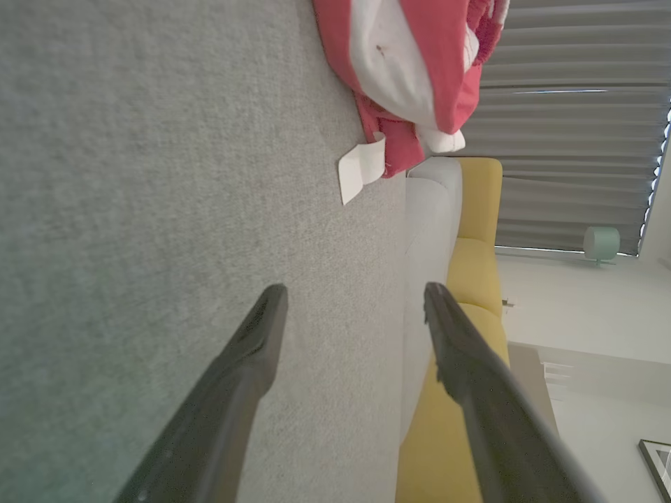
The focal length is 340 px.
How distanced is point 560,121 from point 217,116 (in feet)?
12.48

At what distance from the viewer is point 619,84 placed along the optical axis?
281.0 cm

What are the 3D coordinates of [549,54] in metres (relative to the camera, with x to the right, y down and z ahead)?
(1.899, -1.751, 2.943)

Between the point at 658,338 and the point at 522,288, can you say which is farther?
the point at 522,288

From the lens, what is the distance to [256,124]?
0.12 meters

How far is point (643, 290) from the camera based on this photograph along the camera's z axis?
8.000 ft

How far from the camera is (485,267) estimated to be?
214.8 centimetres

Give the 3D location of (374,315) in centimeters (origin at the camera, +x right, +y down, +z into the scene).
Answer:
(3.2, 5.1, 26.7)

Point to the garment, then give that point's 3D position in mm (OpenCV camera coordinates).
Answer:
(409, 77), at (35, -82, 162)

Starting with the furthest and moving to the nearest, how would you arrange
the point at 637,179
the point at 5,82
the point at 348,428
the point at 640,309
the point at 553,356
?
the point at 637,179
the point at 640,309
the point at 553,356
the point at 348,428
the point at 5,82

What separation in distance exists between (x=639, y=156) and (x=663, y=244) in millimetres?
876

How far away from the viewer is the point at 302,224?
0.517 ft

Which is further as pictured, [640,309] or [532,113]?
[532,113]

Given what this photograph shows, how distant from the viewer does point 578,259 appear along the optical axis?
315.4cm

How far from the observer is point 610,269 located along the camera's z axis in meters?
2.88

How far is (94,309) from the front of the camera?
8.3cm

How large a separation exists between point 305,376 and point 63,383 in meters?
0.11
